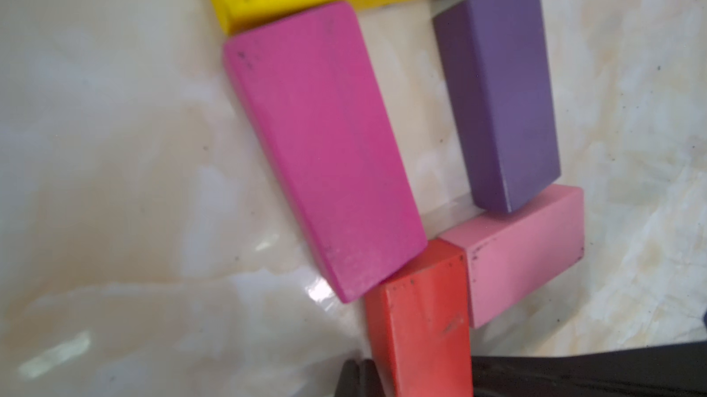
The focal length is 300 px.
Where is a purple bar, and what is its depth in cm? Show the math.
Pixel: (505, 93)
Opposite edges: (452, 107), (551, 87)
Apparent size = sqrt((551 - 452)^2 + (107 - 87)^2) = 101 px
Real size: about 3.1 cm
Distance from the camera = focal length * real size / apparent size = 300 * 3.1 / 101 = 9.2 cm
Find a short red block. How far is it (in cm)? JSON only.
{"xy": [422, 354], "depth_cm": 8.6}
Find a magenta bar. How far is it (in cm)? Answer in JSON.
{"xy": [326, 153], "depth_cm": 6.5}
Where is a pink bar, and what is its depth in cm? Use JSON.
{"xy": [524, 258], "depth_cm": 10.2}
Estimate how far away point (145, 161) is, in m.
0.063
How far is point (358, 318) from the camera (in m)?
0.094
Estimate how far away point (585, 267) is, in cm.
15.0
